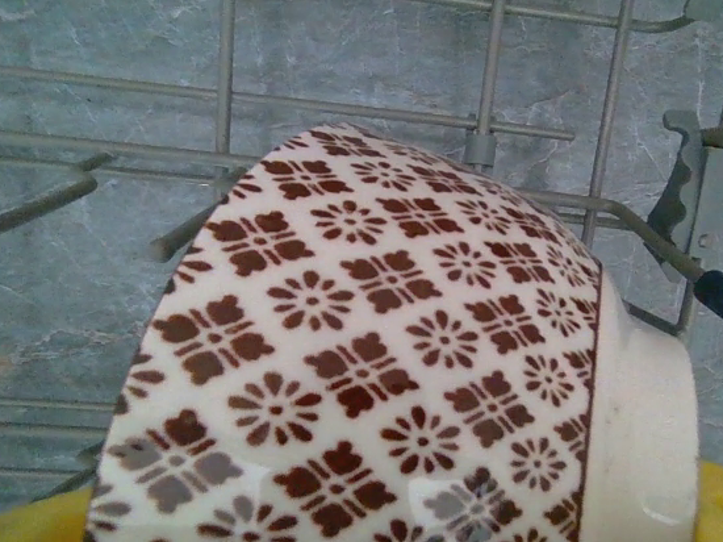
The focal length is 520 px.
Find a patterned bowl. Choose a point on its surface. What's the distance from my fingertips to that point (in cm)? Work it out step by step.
Where the fingertips would meet: pixel (418, 473), depth ≈ 9.3 cm
Patterned bowl: pixel (385, 417), depth ≈ 5.5 cm
Ahead = object depth - fingertip depth = 5.5 - 9.3 = -3.8 cm
Right of the fingertips ≈ -0.4 cm
Down from the fingertips ≈ -2.0 cm
Total distance = sqrt(ahead^2 + right^2 + down^2) = sqrt((-3.8)^2 + (-0.4)^2 + (-2.0)^2) = 4.3 cm
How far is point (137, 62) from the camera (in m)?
0.200
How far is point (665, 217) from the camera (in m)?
0.153
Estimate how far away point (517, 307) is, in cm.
6.5
